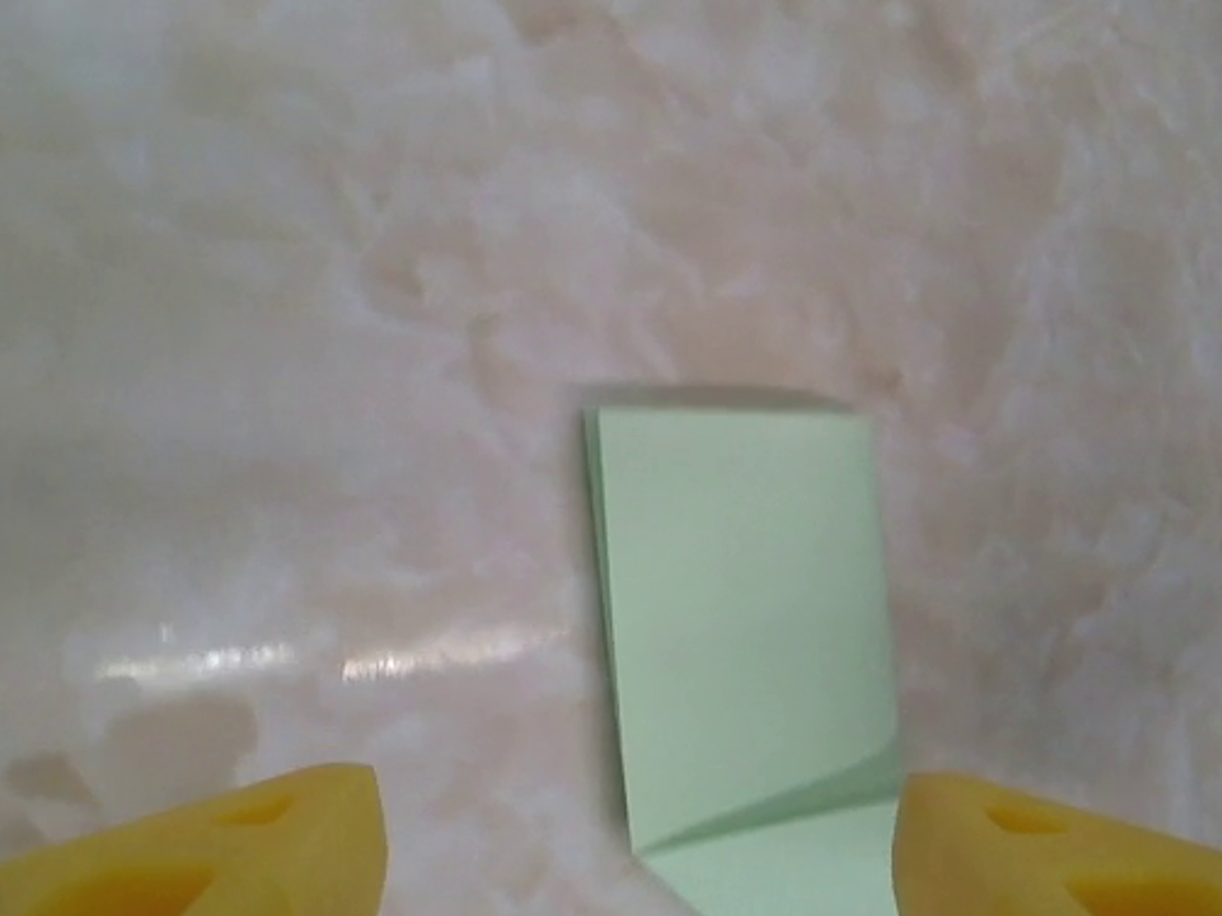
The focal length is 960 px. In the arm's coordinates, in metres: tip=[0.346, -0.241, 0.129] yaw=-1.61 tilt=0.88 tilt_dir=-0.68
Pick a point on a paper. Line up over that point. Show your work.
Paper: at (737, 518)
Going straight down, the gripper lands at: (293, 738)
Gap right in the image ≈ 0.109 m
Gap up in the image ≈ 0.053 m
Image right, in the arm's axes = (cos(yaw), sin(yaw)) = (cos(-1.61), sin(-1.61)) = (-0.039, -0.999)
Image up, in the arm's axes = (-sin(yaw), cos(yaw)) = (0.999, -0.039)
Move = gap right * image right + gap up * image up = 0.109 * (-0.039, -0.999) + 0.053 * (0.999, -0.039) = (0.049, -0.111) m
Target = tip + move = (0.346, -0.241) + (0.049, -0.111) = (0.395, -0.352) m
Length of the move = sqrt(0.049^2 + (-0.111)^2) = 0.121 m
Lined up to begin with (within 0.02 m)? 0.121 >= 0.02, so no
